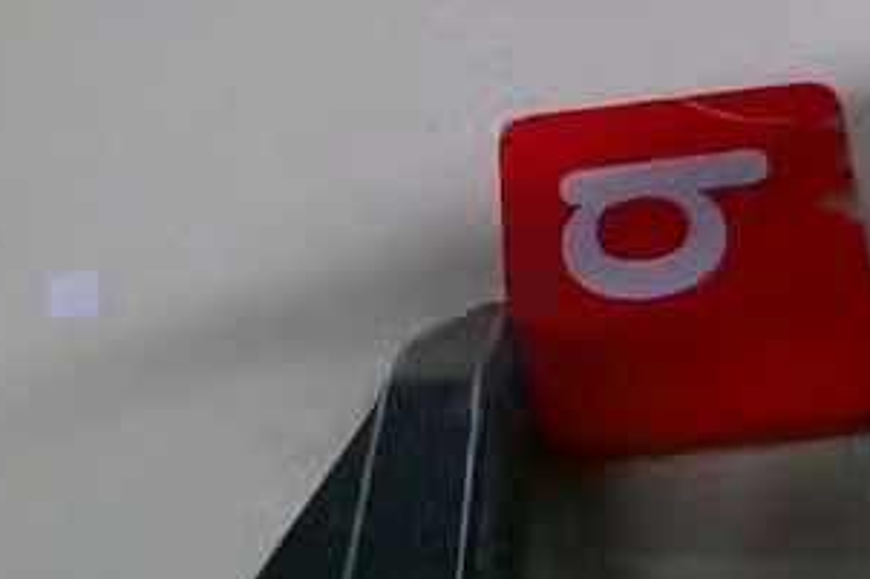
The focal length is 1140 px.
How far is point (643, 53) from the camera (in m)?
0.116
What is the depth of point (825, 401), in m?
0.090
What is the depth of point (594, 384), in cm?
9.2
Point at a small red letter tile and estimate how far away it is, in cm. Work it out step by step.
Position in the image: (684, 240)
Opposite edges: (508, 294), (868, 252)
Apparent size = √((868 - 508)² + (294 - 252)²) = 362 px
True size ≈ 3.0 cm
Distance from the camera = focal length × true size / apparent size = 1140 × 3.0 / 362 = 9.4 cm
